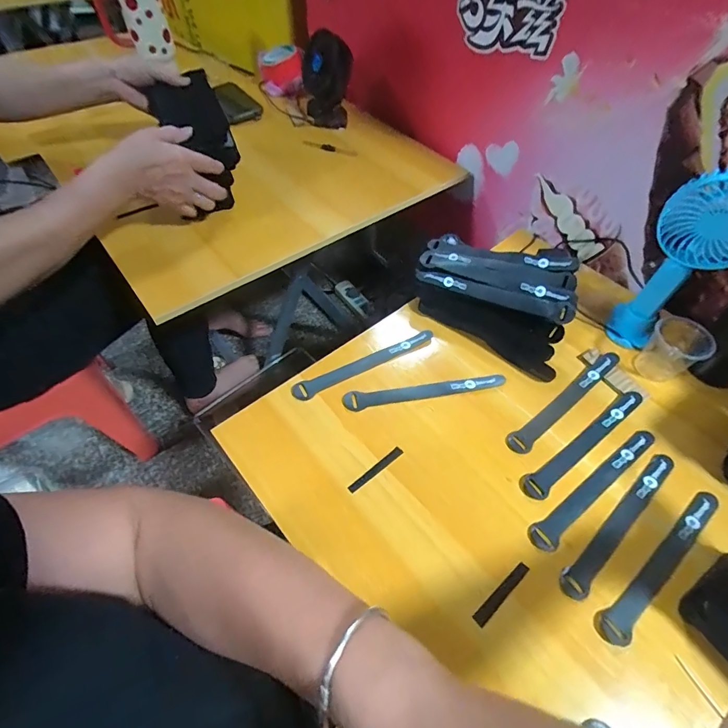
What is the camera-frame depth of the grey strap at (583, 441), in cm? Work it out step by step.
Edges: (527, 496), (632, 391)
Real size across the view ≈ 16.6 cm
Size in pixels = √((632 − 527)² + (496 − 391)²) = 148 px
Focal length ≈ 400 px
Depth = focal length × real size / size in pixels = 400 × 16.6 / 148 = 44.9 cm
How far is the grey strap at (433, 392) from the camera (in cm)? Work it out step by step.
Edges: (342, 403), (503, 384)
Real size across the view ≈ 19.7 cm
Size in pixels = √((503 − 342)² + (403 − 384)²) = 162 px
Depth = focal length × real size / size in pixels = 400 × 19.7 / 162 = 48.6 cm
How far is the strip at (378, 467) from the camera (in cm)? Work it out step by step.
Edges: (349, 491), (401, 449)
Real size across the view ≈ 7.2 cm
Size in pixels = √((401 − 349)² + (491 − 449)²) = 67 px
Depth = focal length × real size / size in pixels = 400 × 7.2 / 67 = 43.0 cm
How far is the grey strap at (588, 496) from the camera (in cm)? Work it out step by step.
Edges: (534, 545), (648, 432)
Real size across the view ≈ 16.8 cm
Size in pixels = √((648 − 534)² + (545 − 432)²) = 161 px
Depth = focal length × real size / size in pixels = 400 × 16.8 / 161 = 41.7 cm
